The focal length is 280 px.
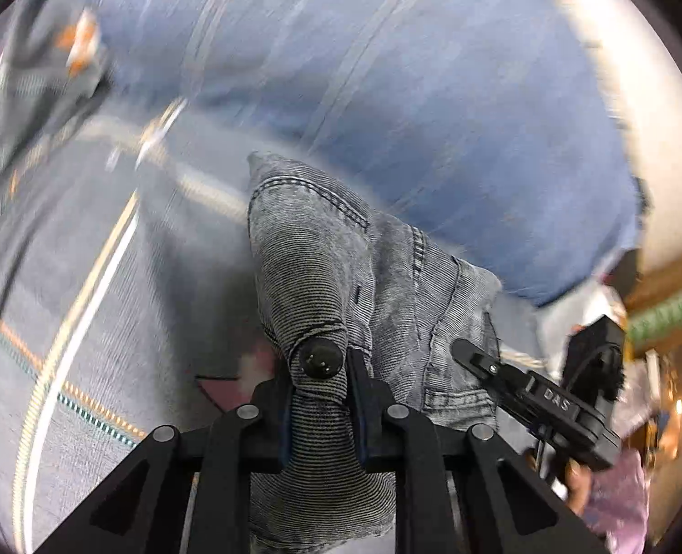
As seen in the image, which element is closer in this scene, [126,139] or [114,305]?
[114,305]

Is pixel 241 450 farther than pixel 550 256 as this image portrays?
No

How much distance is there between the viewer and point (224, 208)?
0.190 meters

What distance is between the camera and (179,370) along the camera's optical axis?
13.6 centimetres

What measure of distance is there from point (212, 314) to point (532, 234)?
0.508 meters

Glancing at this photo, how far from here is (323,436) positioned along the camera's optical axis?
0.284 feet

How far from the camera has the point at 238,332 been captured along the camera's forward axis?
0.534 ft

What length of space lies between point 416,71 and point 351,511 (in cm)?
35.4

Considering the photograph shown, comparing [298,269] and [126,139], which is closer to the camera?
[298,269]

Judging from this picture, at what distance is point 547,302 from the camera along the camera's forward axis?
0.587m

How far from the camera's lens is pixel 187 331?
0.477ft

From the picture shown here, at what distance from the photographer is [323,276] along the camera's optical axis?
0.119m

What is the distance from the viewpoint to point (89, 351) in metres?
0.110

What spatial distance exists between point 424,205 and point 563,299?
1.575 feet

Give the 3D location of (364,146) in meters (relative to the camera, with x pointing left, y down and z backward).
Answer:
(-0.029, -0.154, -0.305)

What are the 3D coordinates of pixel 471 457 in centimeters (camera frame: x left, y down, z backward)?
(-3.8, 5.0, -6.0)

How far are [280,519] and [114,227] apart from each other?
0.198m

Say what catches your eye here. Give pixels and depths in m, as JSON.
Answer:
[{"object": "grey washed jeans", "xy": [336, 269], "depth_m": 0.131}]
